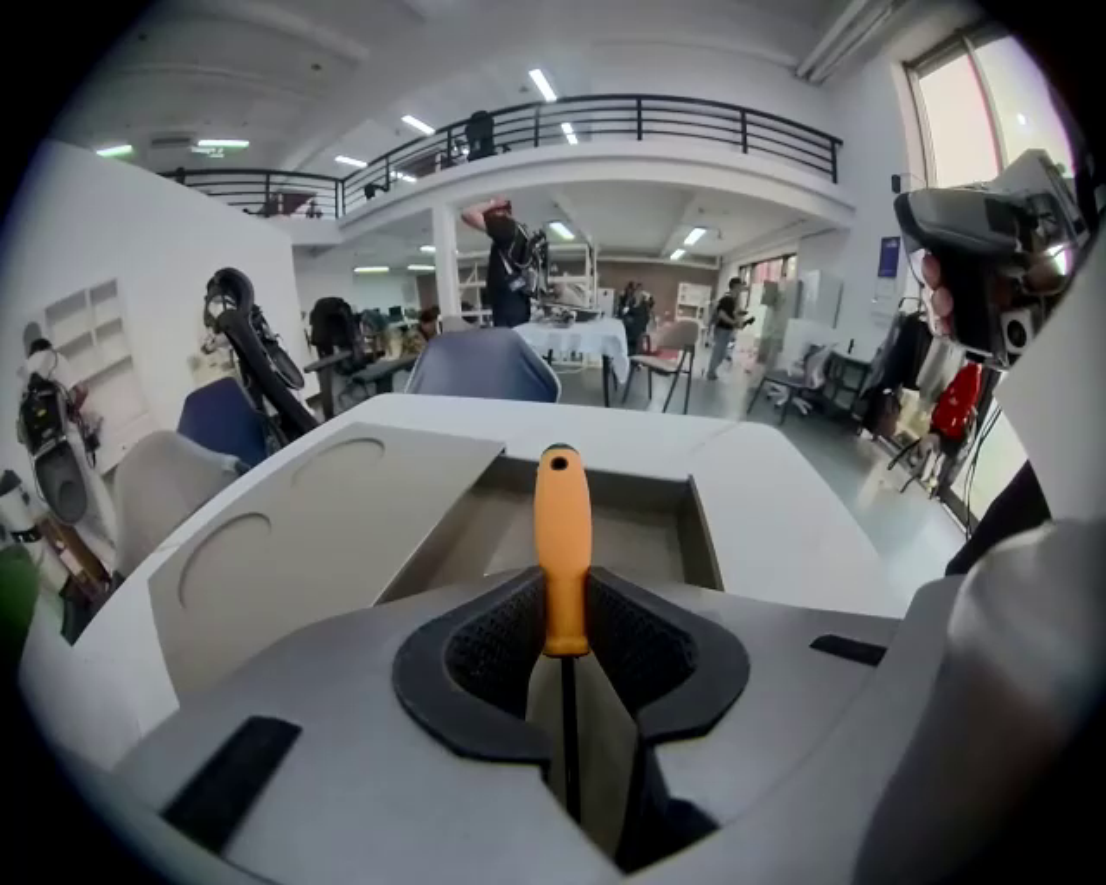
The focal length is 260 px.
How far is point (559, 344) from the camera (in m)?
1.339
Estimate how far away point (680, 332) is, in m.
1.982
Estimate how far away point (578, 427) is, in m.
0.336
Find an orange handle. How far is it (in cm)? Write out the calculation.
Location: (562, 502)
Opposite edges: (538, 553), (590, 549)
Span in pixels = sqrt((590 - 538)^2 + (553 - 549)^2) = 52 px
Actual span: about 2.0 cm
Distance from the camera = focal length * actual span / span in pixels = 260 * 2.0 / 52 = 10.0 cm
